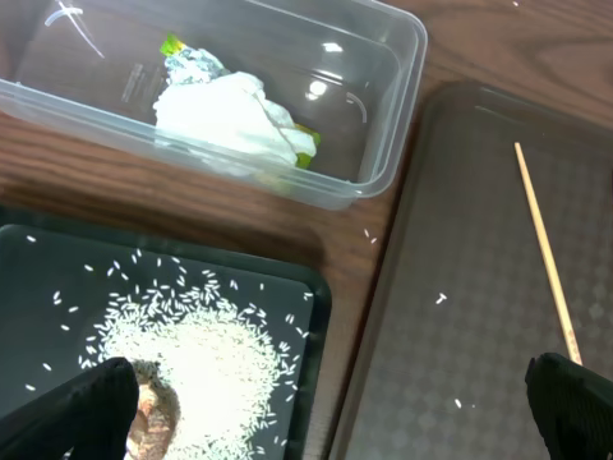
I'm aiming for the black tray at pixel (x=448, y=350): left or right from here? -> right
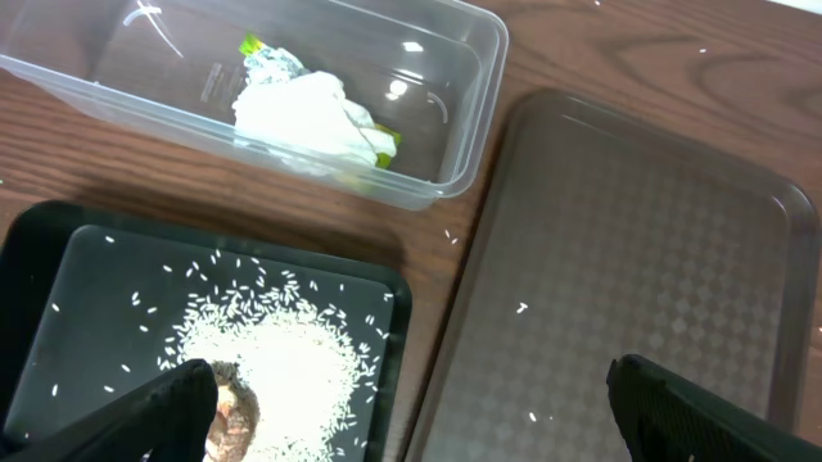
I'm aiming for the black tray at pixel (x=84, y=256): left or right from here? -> left
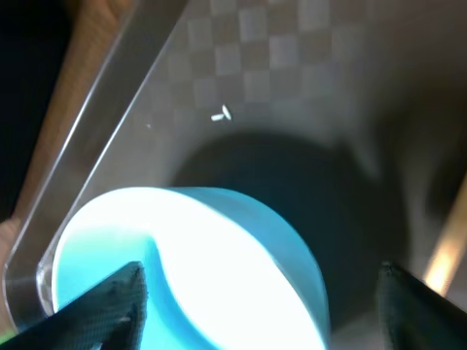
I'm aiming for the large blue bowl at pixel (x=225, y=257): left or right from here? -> left
